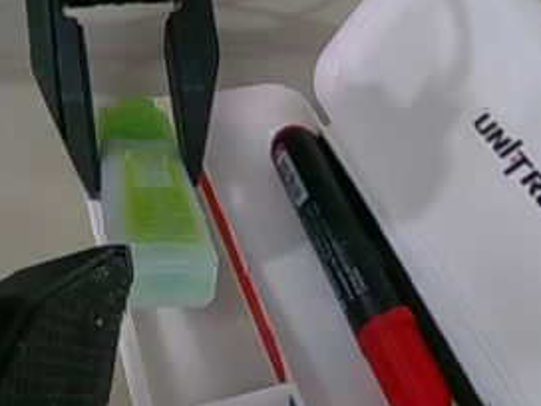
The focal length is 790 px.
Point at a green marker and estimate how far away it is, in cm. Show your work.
Pixel: (152, 207)
Edges: (104, 223), (193, 192)
Size in pixels = sqrt((193 - 104)^2 + (223 - 192)^2) = 94 px
Actual size: about 2.6 cm
Distance from the camera = focal length * actual size / size in pixels = 790 * 2.6 / 94 = 21.9 cm
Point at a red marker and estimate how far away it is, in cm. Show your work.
Pixel: (384, 327)
Edges: (334, 291), (384, 266)
Size in pixels = sqrt((384 - 334)^2 + (291 - 266)^2) = 56 px
Actual size: about 1.7 cm
Distance from the camera = focal length * actual size / size in pixels = 790 * 1.7 / 56 = 24.0 cm
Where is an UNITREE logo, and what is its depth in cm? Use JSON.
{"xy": [522, 172], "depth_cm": 22.5}
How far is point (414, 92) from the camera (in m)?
0.27
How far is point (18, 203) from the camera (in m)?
0.27
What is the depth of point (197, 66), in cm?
23.9
